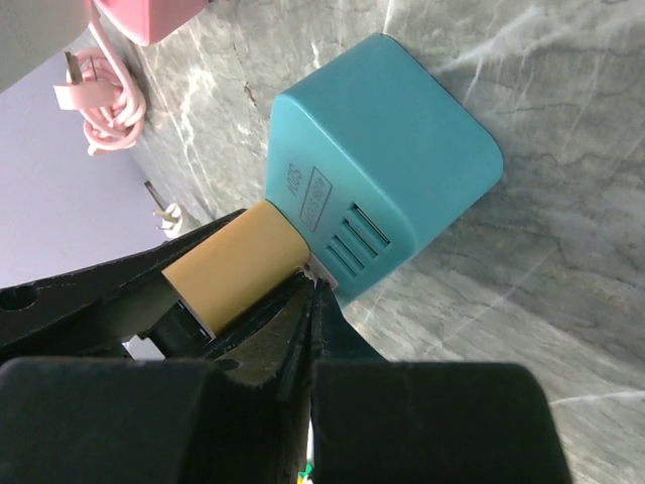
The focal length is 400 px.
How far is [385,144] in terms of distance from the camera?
0.08 m

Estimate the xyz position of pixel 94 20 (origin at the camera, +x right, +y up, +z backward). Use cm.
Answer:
(-13.9, 12.9, -23.1)

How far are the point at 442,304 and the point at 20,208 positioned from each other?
0.70 meters

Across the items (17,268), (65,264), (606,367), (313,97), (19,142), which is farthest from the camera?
(65,264)

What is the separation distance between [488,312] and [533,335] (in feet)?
0.05

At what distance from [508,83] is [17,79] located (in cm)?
14.3

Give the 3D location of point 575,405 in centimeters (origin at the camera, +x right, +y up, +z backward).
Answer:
(8.2, -5.5, -13.0)

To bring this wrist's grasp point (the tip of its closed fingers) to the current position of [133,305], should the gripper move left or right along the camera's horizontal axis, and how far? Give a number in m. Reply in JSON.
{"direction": "left", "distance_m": 0.056}

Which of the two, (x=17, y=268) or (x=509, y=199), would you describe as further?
(x=17, y=268)

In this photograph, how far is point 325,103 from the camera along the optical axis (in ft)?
0.28

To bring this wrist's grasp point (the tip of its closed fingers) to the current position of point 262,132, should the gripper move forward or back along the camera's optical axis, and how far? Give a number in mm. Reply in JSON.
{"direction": "forward", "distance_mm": 36}

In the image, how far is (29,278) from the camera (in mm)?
667

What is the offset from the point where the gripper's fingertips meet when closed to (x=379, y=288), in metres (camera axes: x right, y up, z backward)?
(0.030, -0.006, -0.046)

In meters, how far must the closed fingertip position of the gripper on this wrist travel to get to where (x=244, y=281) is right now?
0.03

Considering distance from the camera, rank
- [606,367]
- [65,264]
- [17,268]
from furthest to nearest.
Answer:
1. [65,264]
2. [17,268]
3. [606,367]

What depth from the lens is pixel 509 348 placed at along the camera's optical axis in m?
0.14

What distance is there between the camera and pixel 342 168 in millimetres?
87

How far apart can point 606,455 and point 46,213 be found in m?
0.76

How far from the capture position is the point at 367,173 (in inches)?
3.24

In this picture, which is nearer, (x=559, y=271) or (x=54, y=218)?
(x=559, y=271)

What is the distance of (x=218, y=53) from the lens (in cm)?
17.0

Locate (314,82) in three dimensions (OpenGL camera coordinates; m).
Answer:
(-0.003, 0.035, -0.087)

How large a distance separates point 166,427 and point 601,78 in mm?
80

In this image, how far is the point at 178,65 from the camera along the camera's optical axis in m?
0.21

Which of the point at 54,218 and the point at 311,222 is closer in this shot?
the point at 311,222

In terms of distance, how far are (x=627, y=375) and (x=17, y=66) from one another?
19.6 cm

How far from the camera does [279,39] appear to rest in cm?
12.9
